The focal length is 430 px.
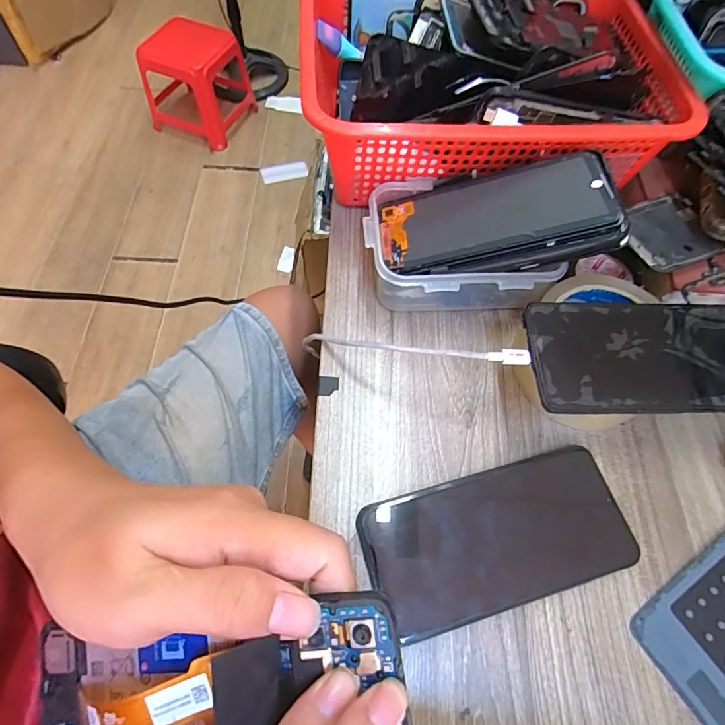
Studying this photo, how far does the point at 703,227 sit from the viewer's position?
328 millimetres

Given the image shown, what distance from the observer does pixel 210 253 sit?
4.197 feet

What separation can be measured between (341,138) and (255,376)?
302 millimetres

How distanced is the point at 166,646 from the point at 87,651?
0.04 m

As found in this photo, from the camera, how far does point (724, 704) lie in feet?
0.77

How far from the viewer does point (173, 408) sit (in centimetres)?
45.8

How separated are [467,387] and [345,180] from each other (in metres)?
0.19

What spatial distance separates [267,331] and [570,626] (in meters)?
0.43

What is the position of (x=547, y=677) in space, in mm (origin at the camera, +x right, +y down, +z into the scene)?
(102, 174, 240)

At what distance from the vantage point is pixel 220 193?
1.41 meters

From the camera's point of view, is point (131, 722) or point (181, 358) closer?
point (131, 722)

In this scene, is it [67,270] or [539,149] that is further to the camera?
[67,270]

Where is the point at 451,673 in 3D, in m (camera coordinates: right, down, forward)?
(0.049, 0.171, 0.238)

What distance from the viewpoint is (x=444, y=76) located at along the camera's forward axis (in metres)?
0.34

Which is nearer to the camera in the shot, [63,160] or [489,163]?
[489,163]

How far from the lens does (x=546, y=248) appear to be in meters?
0.28

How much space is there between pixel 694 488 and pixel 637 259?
0.17m

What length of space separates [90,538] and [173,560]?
0.119 feet

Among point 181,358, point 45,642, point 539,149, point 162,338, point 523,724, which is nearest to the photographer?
point 45,642

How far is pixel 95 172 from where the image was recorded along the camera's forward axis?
4.602 feet

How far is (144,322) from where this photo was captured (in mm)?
1137

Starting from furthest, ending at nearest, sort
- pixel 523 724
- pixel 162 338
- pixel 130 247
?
pixel 130 247 > pixel 162 338 > pixel 523 724

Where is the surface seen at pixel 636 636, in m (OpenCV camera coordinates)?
(0.158, 0.158, 0.249)
